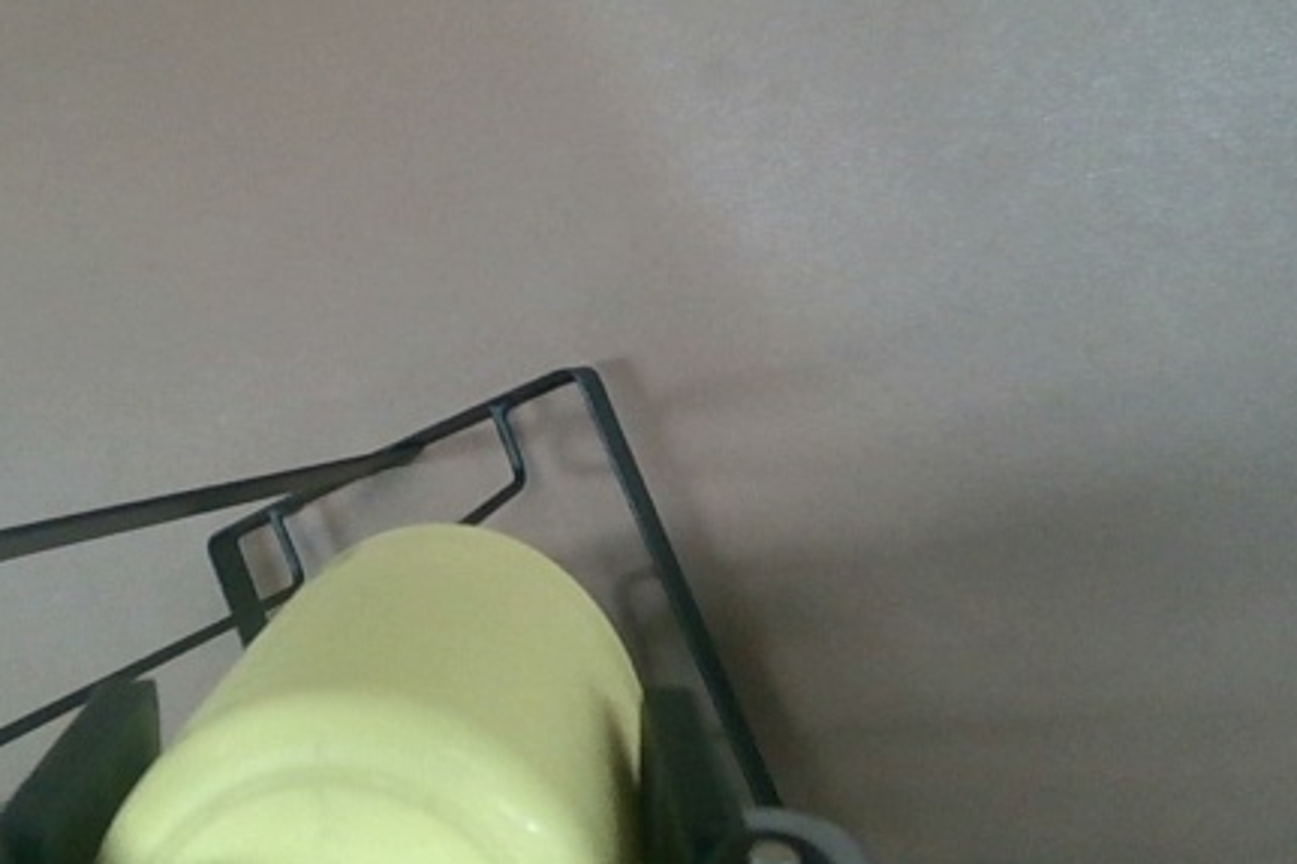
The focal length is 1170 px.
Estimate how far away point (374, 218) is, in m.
0.337
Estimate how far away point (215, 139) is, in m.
0.361
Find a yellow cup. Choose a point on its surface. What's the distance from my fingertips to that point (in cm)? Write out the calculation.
Where the fingertips would meet: at (406, 738), depth ≈ 16.4 cm
Yellow cup: at (389, 793), depth ≈ 11.6 cm
Forward = object depth − fingertip depth = 11.6 − 16.4 = -4.8 cm
Right of the fingertips ≈ 0.1 cm
Down from the fingertips ≈ -1.2 cm
Total distance = √(forward² + right² + down²) = √((-4.8)² + 0.1² + (-1.2)²) = 4.9 cm
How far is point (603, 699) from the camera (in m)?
0.145
